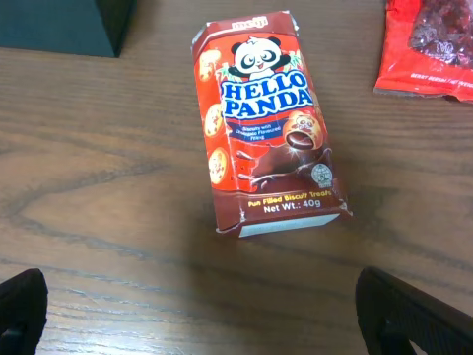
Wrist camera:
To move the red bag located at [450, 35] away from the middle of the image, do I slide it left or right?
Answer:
Right
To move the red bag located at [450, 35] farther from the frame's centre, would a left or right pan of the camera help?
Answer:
Left
